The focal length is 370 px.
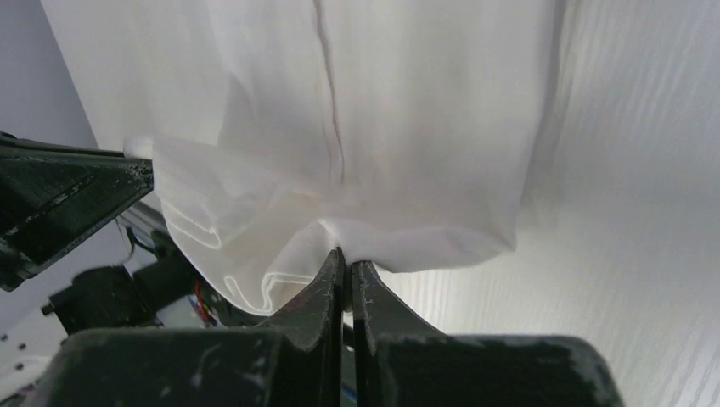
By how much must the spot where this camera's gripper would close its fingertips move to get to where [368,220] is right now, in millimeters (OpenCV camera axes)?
(9, -12, 73)

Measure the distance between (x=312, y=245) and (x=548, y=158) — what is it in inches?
4.13

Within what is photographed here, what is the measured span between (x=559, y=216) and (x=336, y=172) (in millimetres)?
130

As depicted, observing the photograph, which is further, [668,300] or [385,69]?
[385,69]

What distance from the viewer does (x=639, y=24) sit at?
0.390 feet

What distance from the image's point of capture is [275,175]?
218mm

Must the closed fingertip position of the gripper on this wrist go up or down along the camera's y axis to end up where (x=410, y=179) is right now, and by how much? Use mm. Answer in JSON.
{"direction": "up", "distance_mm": 35}

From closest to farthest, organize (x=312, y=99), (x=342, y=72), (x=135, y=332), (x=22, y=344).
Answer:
(x=135, y=332)
(x=342, y=72)
(x=312, y=99)
(x=22, y=344)

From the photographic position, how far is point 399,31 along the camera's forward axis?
174mm

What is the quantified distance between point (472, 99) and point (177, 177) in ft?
0.507

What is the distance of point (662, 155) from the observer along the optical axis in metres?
0.128

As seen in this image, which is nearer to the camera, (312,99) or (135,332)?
(135,332)

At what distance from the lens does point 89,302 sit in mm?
409

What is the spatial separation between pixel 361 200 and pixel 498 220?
0.085m

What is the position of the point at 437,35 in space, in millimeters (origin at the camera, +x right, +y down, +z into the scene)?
(35, -76, 163)

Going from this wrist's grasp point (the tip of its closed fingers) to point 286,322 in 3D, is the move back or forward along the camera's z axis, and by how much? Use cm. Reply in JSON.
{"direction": "back", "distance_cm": 7.1}

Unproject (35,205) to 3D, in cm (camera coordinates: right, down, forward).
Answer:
(-17.2, 0.0, 19.2)

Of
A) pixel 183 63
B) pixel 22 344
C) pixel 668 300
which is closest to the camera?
pixel 668 300

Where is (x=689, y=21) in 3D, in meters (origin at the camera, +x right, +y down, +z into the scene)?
(0.101, -0.057, 0.112)

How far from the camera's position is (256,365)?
3.2 cm

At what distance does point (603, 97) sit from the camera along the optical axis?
13.3 centimetres

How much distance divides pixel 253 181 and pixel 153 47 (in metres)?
0.231

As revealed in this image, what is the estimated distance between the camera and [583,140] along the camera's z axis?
142mm

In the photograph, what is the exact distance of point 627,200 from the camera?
0.140 meters

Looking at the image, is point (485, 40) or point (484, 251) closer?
point (485, 40)

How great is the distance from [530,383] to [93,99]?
0.645m

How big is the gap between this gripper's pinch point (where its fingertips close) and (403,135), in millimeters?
80
